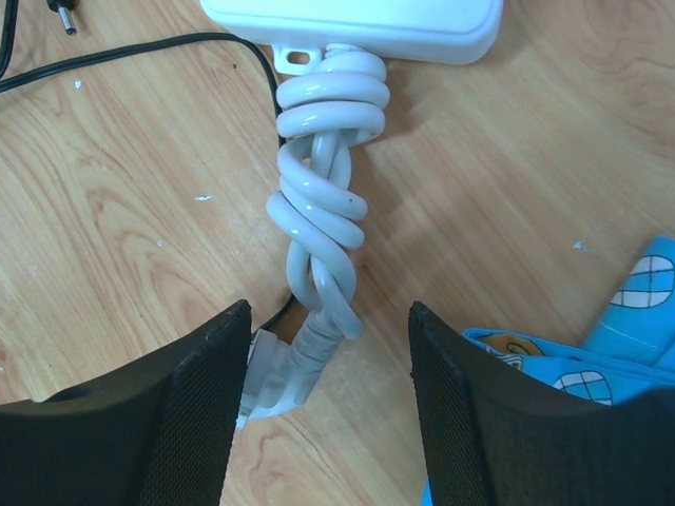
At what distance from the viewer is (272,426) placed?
176mm

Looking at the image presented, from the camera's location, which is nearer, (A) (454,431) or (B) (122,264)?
(A) (454,431)

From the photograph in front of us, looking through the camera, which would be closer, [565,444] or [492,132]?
[565,444]

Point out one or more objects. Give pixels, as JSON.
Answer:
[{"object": "coiled cord", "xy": [326, 200]}]

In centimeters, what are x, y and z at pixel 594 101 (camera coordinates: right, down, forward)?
(7.2, -4.2, 12.5)

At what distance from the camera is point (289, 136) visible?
0.128 metres

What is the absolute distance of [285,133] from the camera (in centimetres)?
12.7

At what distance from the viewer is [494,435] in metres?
0.061

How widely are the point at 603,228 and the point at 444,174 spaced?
0.049m

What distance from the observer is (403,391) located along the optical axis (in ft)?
0.519

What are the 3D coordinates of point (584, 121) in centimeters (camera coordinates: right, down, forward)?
(7.0, -3.7, 12.6)

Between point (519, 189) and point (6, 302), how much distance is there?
21.3cm

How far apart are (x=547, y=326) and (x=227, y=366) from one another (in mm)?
97

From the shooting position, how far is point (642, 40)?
119 mm

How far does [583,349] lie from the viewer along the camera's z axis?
0.135 metres

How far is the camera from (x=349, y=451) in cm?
16.9

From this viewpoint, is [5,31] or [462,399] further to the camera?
[5,31]

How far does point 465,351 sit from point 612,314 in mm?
62
